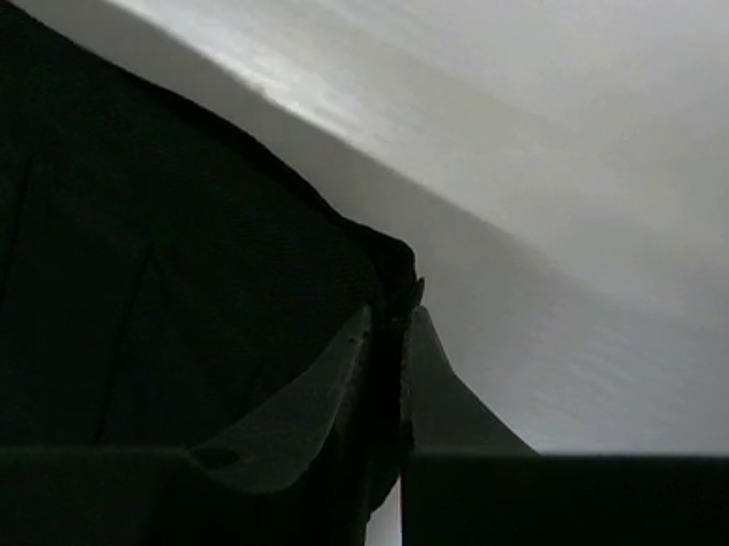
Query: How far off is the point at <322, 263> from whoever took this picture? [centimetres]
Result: About 21.5 cm.
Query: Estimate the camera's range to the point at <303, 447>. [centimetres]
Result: About 8.1 cm.
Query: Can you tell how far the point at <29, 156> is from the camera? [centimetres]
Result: About 22.5 cm.
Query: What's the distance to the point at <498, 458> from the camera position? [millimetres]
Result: About 34 mm.
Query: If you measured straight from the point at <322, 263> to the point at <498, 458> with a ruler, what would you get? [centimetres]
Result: About 18.2 cm.
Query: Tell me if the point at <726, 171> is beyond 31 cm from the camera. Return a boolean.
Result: False
